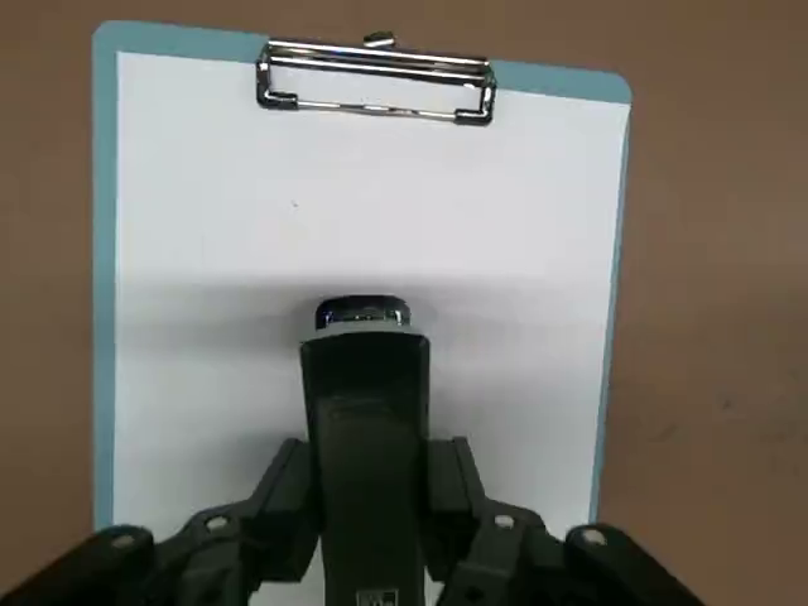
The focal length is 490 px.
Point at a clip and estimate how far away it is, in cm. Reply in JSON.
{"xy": [375, 78], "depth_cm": 19.7}
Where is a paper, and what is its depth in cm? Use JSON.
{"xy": [202, 254], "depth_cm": 19.6}
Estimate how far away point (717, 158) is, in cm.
22.3
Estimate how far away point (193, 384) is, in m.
0.200
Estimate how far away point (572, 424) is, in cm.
22.4
